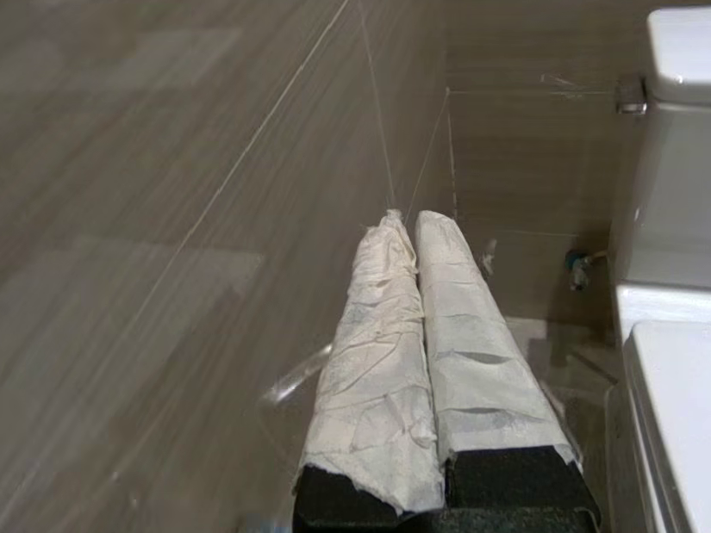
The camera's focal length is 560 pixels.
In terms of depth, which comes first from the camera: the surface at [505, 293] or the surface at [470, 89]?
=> The surface at [470, 89].
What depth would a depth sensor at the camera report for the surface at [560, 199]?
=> 968 millimetres.
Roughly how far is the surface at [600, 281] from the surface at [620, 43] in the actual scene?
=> 470 millimetres.
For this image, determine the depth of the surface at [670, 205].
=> 627 millimetres.
